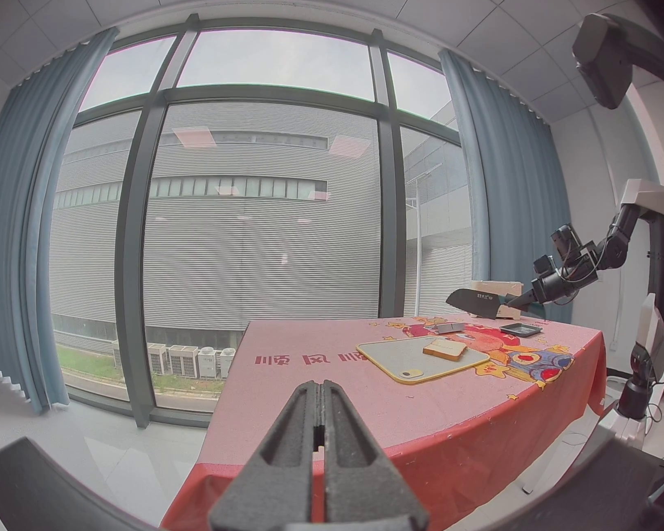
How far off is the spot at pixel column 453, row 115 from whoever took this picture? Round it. 144 cm
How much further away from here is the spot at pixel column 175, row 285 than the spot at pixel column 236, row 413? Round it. 78 cm
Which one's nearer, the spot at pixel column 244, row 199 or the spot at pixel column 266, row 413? The spot at pixel column 266, row 413
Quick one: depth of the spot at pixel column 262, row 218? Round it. 113 cm
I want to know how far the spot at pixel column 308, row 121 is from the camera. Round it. 119 cm
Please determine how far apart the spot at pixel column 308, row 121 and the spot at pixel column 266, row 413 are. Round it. 147 cm
